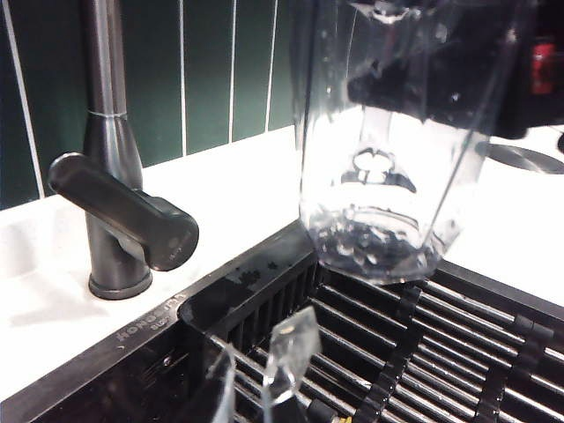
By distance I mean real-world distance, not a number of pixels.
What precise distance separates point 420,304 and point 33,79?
387 millimetres

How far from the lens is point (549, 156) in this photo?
826 millimetres

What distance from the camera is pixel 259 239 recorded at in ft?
1.38

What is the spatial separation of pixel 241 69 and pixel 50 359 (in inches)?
14.03

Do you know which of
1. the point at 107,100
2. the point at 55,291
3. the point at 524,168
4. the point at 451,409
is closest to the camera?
the point at 107,100

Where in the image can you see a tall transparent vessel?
(391, 149)

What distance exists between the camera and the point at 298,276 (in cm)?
39.7

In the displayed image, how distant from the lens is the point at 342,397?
0.34m

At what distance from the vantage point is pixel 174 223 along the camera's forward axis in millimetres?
254

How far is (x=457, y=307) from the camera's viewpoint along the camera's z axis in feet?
1.26

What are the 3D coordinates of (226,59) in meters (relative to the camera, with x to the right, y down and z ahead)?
(-0.071, -0.173, 0.453)

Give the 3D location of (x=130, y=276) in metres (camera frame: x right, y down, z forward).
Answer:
(-0.124, 0.050, 0.313)

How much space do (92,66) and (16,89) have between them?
0.08 metres

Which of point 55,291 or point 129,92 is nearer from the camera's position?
point 55,291

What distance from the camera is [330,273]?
0.46 meters

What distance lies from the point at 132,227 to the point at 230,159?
0.28 metres

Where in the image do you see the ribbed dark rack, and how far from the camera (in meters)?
(424,352), 0.392 meters

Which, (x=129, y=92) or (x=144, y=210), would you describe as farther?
(x=129, y=92)

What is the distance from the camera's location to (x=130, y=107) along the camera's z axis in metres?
0.37
